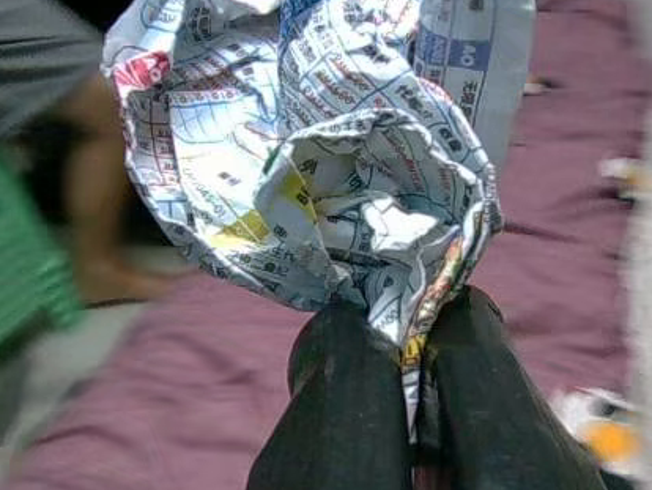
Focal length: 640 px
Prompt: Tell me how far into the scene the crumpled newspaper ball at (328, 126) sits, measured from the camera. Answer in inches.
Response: I'd say 3.5 inches.

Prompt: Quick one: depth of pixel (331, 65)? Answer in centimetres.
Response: It's 10.0 centimetres away.

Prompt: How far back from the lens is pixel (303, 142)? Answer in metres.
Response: The camera is 0.090 metres from pixel (303, 142).

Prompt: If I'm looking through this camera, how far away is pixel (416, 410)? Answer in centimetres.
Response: It's roughly 7.6 centimetres from the lens.

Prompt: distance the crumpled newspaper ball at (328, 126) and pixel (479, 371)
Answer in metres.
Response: Just about 0.040 metres.

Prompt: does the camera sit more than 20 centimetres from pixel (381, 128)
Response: nope

